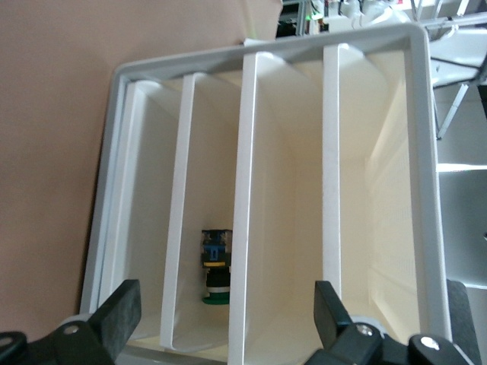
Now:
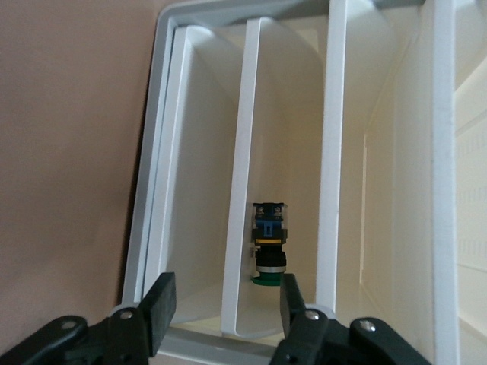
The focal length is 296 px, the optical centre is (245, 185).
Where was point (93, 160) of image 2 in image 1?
[49, 202]
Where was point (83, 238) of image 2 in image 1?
[38, 267]
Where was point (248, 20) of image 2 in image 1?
[184, 76]
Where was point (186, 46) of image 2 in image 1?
[136, 97]
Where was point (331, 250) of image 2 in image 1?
[241, 273]
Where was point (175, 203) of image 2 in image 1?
[129, 233]
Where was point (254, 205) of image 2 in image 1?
[202, 232]
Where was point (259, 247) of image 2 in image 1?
[209, 269]
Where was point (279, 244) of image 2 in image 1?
[224, 266]
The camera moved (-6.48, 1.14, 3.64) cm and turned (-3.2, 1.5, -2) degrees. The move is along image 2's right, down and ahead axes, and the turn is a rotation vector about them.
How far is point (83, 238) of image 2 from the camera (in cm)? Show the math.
Match in image 1: (38, 267)
Lens distortion: small
Corrected for the turn = (38, 267) rotated by (3.2, -1.5, 2) degrees = (27, 243)
Disparity in x = 27 - 83 = -56 px
Pixels from centre = 27 - 245 = -218 px
Depth = (focal length * move right - pixels from centre * move ahead) / disparity = (296 * (-6.48) - (-218) * 3.64) / (-56) = (-1918.08 - (-793.52)) / (-56) = -1124.56 / (-56) = 20.1 cm
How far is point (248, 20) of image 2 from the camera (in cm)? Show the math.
Match in image 1: (184, 76)
Lens distortion: small
Corrected for the turn = (184, 76) rotated by (3.2, -1.5, 2) degrees = (179, 54)
Disparity in x = 179 - 248 = -69 px
Pixels from centre = 179 - 245 = -66 px
Depth = (focal length * move right - pixels from centre * move ahead) / disparity = (296 * (-6.48) - (-66) * 3.64) / (-69) = (-1918.08 - (-240.24)) / (-69) = -1677.84 / (-69) = 24.3 cm
